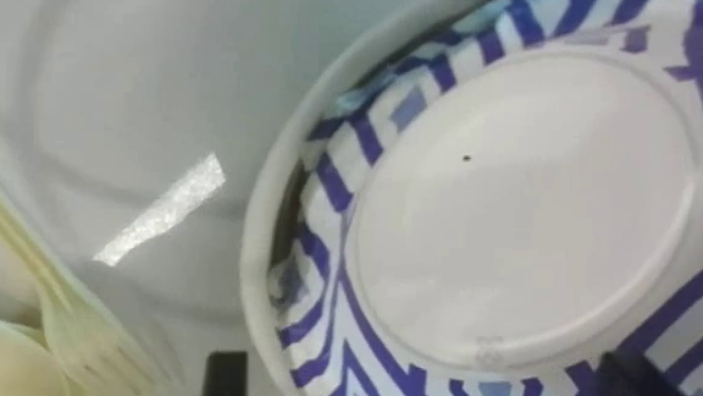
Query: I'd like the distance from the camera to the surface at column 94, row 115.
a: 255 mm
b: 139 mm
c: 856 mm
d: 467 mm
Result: a
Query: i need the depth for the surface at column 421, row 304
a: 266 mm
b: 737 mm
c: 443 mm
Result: a
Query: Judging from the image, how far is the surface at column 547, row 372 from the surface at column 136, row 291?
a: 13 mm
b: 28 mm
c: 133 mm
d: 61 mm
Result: c
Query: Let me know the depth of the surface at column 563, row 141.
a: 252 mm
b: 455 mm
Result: a
